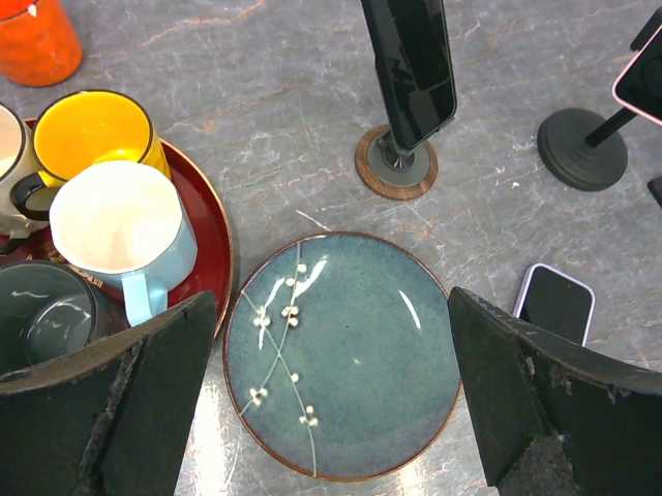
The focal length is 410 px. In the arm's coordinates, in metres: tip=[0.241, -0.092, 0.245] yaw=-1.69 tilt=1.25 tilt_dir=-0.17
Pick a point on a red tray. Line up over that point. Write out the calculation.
Red tray: at (214, 233)
Going straight down, the gripper lands at: (297, 362)
Error right in the picture ≈ -0.082 m
Error up in the picture ≈ 0.117 m
Picture right, in the arm's axes = (cos(yaw), sin(yaw)) = (cos(-1.69), sin(-1.69)) = (-0.119, -0.993)
Picture up, in the arm's axes = (-sin(yaw), cos(yaw)) = (0.993, -0.119)
Move = error right × picture right + error up × picture up = -0.082 × (-0.119, -0.993) + 0.117 × (0.993, -0.119) = (0.126, 0.068) m
Target = tip + move = (0.241, -0.092) + (0.126, 0.068) = (0.367, -0.024) m
Distance to move = √(0.126² + 0.068²) = 0.143 m
Lined up before moving (within 0.02 m)? 0.143 ≥ 0.02, so no
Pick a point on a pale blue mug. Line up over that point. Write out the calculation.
Pale blue mug: at (118, 233)
Going straight down, the gripper lands at: (297, 362)
Error right in the picture ≈ -0.126 m
Error up in the picture ≈ 0.070 m
Picture right, in the arm's axes = (cos(yaw), sin(yaw)) = (cos(-1.69), sin(-1.69)) = (-0.119, -0.993)
Picture up, in the arm's axes = (-sin(yaw), cos(yaw)) = (0.993, -0.119)
Move = error right × picture right + error up × picture up = -0.126 × (-0.119, -0.993) + 0.070 × (0.993, -0.119) = (0.085, 0.117) m
Target = tip + move = (0.241, -0.092) + (0.085, 0.117) = (0.326, 0.025) m
Distance to move = √(0.085² + 0.117²) = 0.145 m
Lined up before moving (within 0.02 m)? 0.145 ≥ 0.02, so no
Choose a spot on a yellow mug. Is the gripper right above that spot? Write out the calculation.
Yellow mug: at (93, 133)
Going straight down, the gripper lands at: (297, 362)
Error right in the picture ≈ -0.184 m
Error up in the picture ≈ 0.182 m
Picture right, in the arm's axes = (cos(yaw), sin(yaw)) = (cos(-1.69), sin(-1.69)) = (-0.119, -0.993)
Picture up, in the arm's axes = (-sin(yaw), cos(yaw)) = (0.993, -0.119)
Move = error right × picture right + error up × picture up = -0.184 × (-0.119, -0.993) + 0.182 × (0.993, -0.119) = (0.203, 0.161) m
Target = tip + move = (0.241, -0.092) + (0.203, 0.161) = (0.444, 0.069) m
Distance to move = √(0.203² + 0.161²) = 0.259 m
Lined up (within 0.02 m)? 0.259 ≥ 0.02, so no
